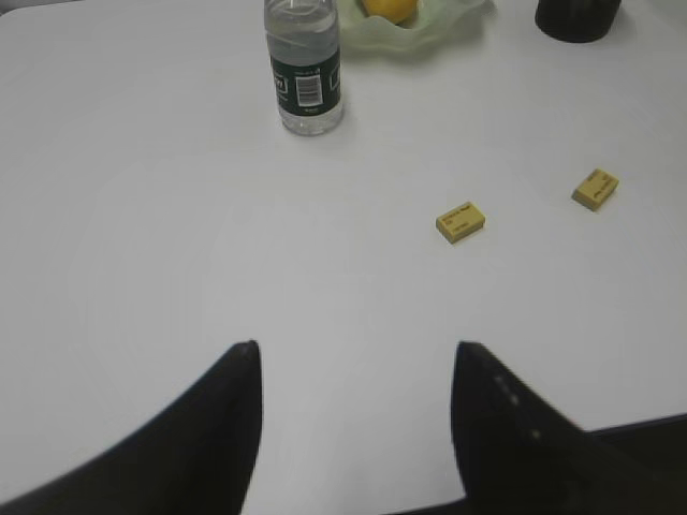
**Question:** The eraser at (462, 220) — real length? [meters]
**Answer:** 0.036 metres.

**Question:** What's the actual width across the eraser at (462, 220)? [meters]
**Answer:** 0.022 metres.

**Question:** Work out how far the eraser at (462, 220) is from the bottle at (302, 27). [meters]
**Answer:** 0.190 metres.

